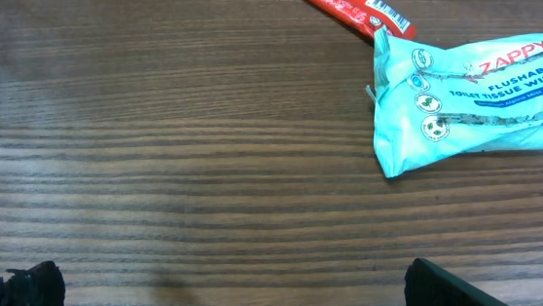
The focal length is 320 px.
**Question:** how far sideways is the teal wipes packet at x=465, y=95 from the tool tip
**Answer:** right 12.5 centimetres

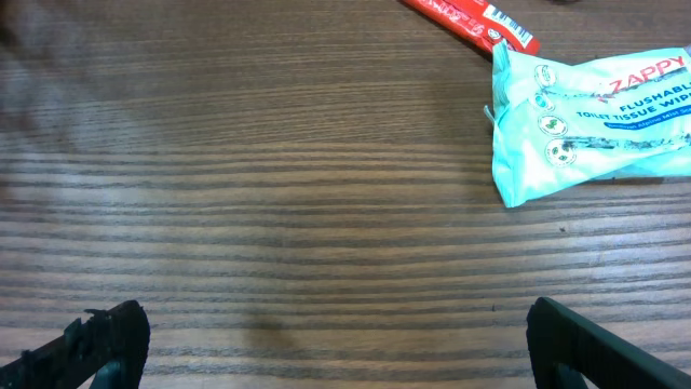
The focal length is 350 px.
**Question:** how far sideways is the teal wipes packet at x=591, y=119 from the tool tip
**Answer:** right 12.3 centimetres

